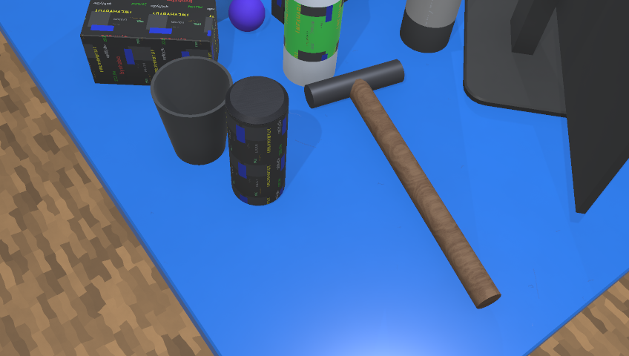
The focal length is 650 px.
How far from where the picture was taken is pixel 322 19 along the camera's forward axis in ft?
2.13

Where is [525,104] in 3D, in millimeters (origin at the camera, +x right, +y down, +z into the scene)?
(233, -81, 724)

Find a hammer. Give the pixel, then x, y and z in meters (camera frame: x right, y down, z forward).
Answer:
[407, 169], at (0.092, -0.008, 0.647)

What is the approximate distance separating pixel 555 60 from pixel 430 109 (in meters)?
0.17

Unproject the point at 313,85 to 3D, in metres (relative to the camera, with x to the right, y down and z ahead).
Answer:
(-0.001, -0.098, 0.698)

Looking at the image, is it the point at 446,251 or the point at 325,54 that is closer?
the point at 446,251

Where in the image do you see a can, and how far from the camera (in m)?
(257, 139), 0.548 m

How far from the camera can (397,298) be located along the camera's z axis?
594 mm

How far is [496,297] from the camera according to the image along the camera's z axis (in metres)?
0.58

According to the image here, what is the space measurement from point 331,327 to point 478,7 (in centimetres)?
45.6

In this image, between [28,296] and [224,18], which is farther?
[28,296]

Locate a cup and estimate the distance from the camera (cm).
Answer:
[193, 96], 65.8 cm

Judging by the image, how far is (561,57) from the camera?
66.5cm

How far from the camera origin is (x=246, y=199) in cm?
63.0

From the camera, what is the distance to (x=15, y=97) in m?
1.79

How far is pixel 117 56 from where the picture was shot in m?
0.68

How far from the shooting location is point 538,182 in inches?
26.68

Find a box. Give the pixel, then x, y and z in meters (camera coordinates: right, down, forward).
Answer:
(146, 36), at (-0.169, -0.142, 0.660)

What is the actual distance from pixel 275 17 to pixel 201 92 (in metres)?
0.18

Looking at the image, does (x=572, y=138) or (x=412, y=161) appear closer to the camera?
(x=572, y=138)

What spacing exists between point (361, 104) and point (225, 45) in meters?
0.18
